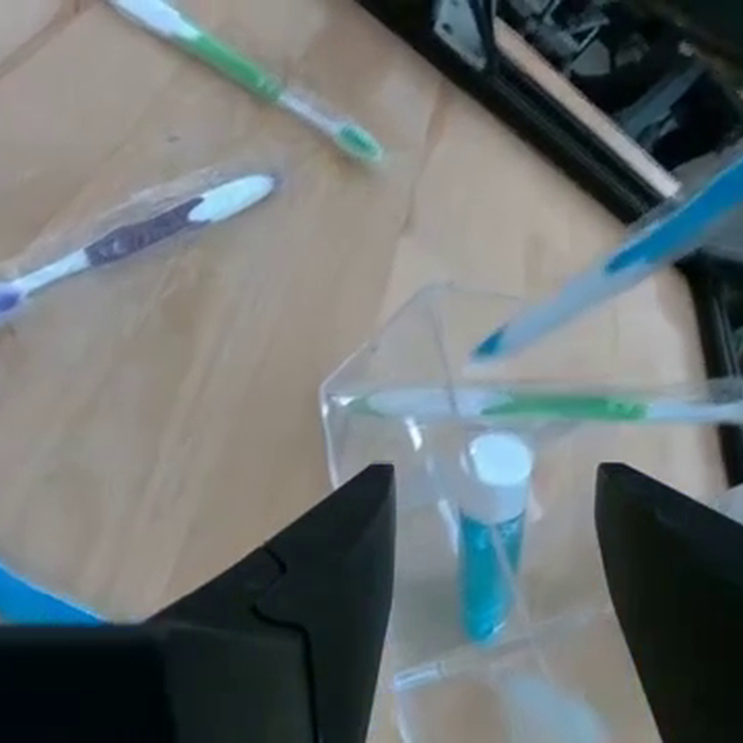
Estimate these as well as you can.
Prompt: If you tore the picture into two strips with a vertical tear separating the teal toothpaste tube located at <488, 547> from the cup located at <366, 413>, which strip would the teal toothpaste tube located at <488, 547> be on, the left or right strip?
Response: Right.

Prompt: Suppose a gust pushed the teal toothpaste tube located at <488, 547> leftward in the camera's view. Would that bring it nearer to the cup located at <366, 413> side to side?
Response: Yes.

